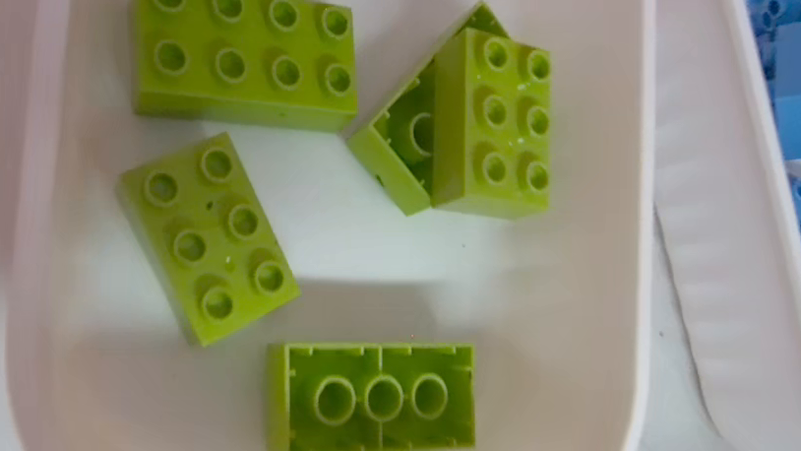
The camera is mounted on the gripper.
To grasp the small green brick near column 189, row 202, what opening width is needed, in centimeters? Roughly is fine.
about 3 cm
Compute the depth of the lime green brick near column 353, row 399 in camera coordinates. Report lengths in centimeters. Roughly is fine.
about 19 cm
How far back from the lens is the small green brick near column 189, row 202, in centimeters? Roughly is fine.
about 18 cm
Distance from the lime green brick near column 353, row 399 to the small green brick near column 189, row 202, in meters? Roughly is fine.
about 0.07 m
